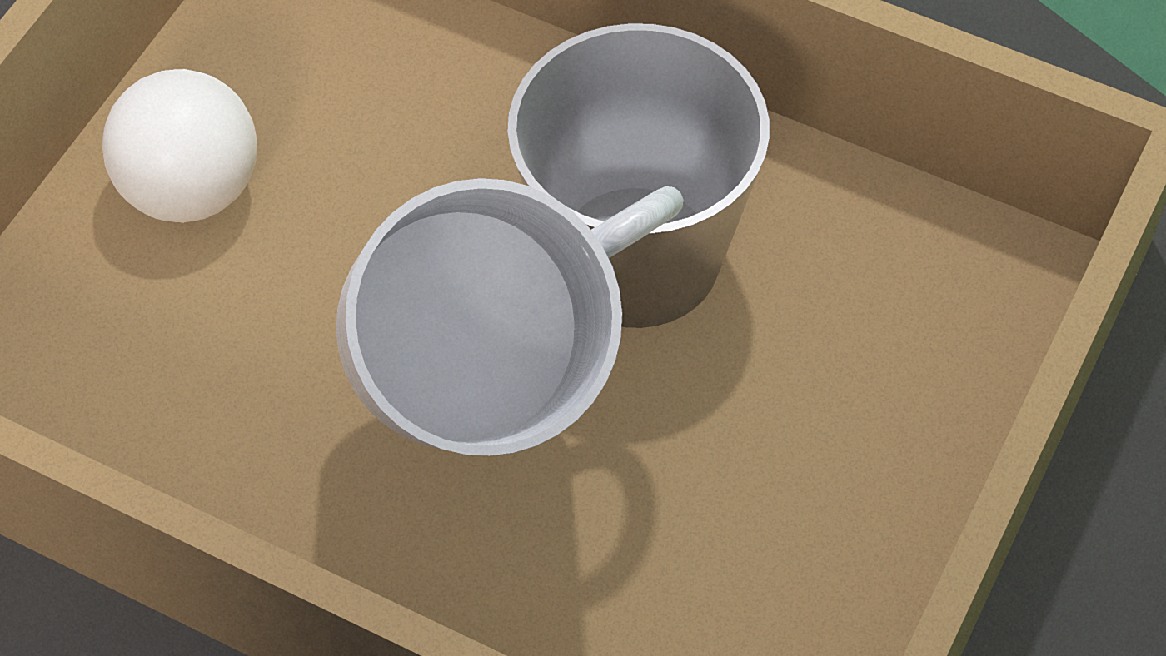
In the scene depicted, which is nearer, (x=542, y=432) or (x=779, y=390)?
(x=542, y=432)

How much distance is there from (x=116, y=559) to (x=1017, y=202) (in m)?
0.36

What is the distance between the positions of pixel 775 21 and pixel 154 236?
24.7 cm

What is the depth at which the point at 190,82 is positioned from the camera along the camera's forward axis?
0.84 meters

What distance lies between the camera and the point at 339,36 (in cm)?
91.8

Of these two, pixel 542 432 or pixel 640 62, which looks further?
pixel 640 62

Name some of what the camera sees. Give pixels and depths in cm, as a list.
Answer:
- cup [640, 141]: 85.4 cm

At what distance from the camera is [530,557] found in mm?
795

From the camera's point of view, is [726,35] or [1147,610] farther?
[726,35]

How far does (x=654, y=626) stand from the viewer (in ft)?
2.56

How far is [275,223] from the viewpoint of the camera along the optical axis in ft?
2.85

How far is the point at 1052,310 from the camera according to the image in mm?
847

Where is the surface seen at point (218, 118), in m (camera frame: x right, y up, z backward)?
(-0.132, 0.076, -0.834)

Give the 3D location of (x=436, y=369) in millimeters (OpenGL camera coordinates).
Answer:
(-49, -14, -773)

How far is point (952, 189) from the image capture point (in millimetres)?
876

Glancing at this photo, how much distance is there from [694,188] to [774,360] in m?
0.07

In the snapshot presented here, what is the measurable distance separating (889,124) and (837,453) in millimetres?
135

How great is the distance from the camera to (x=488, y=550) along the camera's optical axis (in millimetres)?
797
